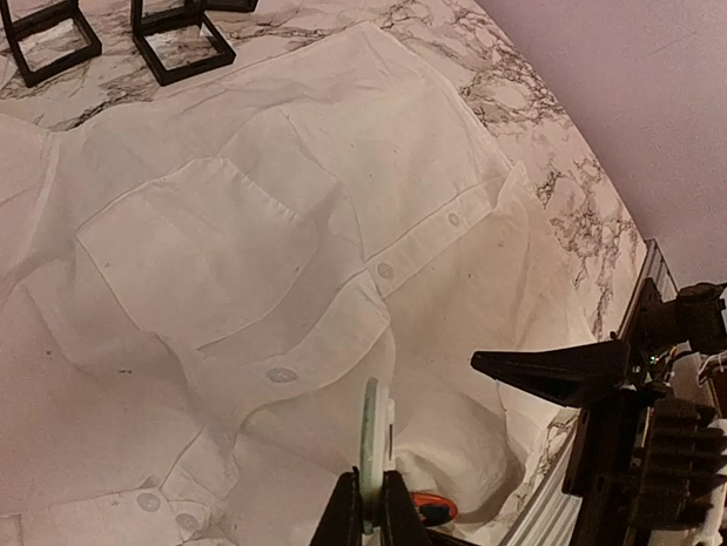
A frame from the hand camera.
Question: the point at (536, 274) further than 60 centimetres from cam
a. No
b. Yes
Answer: a

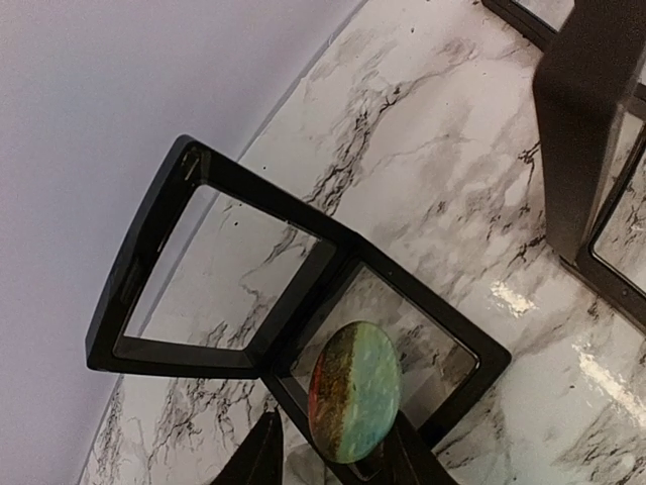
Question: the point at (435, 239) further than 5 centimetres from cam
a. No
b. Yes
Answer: b

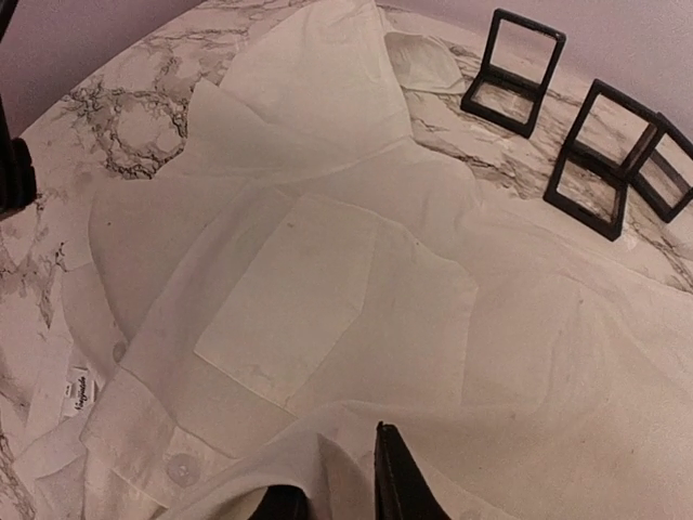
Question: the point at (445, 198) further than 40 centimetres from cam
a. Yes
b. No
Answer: b

